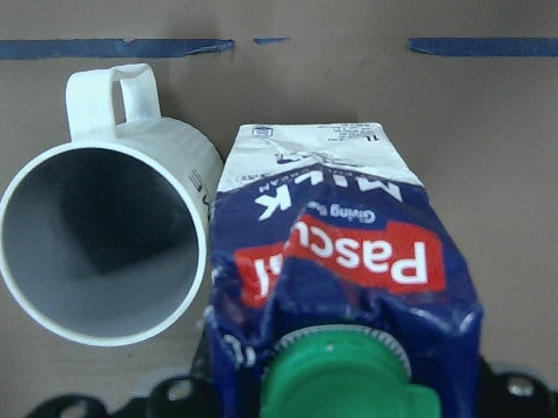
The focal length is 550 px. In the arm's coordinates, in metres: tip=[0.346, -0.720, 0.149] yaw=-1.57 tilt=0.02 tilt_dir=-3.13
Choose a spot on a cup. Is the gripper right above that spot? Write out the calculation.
Cup: pixel (101, 220)
Spot straight below the gripper: (311, 211)
Offset right in the picture ~ -0.111 m
Offset up in the picture ~ 0.003 m
Picture right, in the arm's axes = (cos(yaw), sin(yaw)) = (cos(-1.57), sin(-1.57)) = (0.001, -1.000)
Picture up, in the arm's axes = (-sin(yaw), cos(yaw)) = (1.000, 0.001)
Move = offset right * picture right + offset up * picture up = -0.111 * (0.001, -1.000) + 0.003 * (1.000, 0.001) = (0.003, 0.111) m
Goal = tip + move = (0.346, -0.720) + (0.003, 0.111) = (0.349, -0.609) m
Length of the move = sqrt(0.003**2 + 0.111**2) = 0.111 m
Lined up (within 0.02 m)? 0.111 >= 0.02, so no
